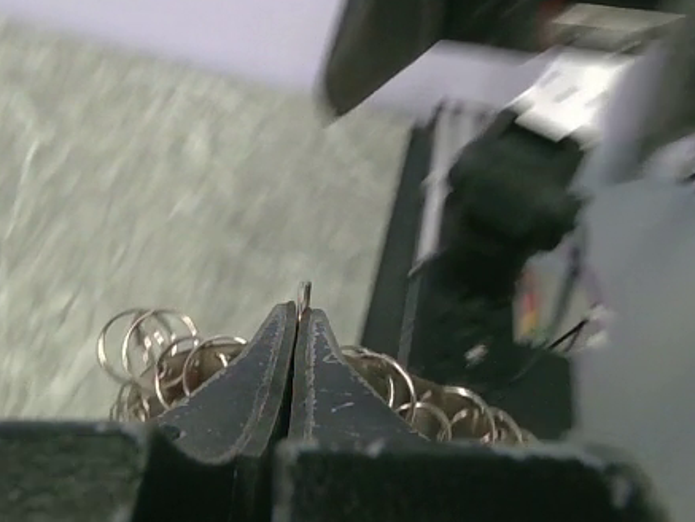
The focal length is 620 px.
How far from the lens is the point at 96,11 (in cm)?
72.4

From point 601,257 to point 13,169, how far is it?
52.2cm

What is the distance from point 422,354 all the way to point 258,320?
0.119m

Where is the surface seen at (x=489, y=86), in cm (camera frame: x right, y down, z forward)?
(16.1, -19.8, 70.8)

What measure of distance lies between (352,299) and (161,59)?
1.300 ft

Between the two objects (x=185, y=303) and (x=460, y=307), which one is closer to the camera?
(x=185, y=303)

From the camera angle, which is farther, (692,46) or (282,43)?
(282,43)

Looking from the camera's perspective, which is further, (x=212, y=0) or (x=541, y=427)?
(x=212, y=0)

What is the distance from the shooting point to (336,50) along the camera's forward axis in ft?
0.576

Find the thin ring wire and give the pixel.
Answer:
(304,292)

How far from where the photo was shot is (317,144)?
624 millimetres

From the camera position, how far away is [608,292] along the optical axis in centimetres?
53.5

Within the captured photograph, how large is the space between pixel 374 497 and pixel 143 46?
80.0 centimetres

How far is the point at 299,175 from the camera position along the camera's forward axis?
582 millimetres

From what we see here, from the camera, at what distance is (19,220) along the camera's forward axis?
18.78 inches

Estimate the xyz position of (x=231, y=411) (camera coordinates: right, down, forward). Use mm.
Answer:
(-16, 21, 86)

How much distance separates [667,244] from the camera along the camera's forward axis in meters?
0.600

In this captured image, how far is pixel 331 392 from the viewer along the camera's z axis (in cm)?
9.4
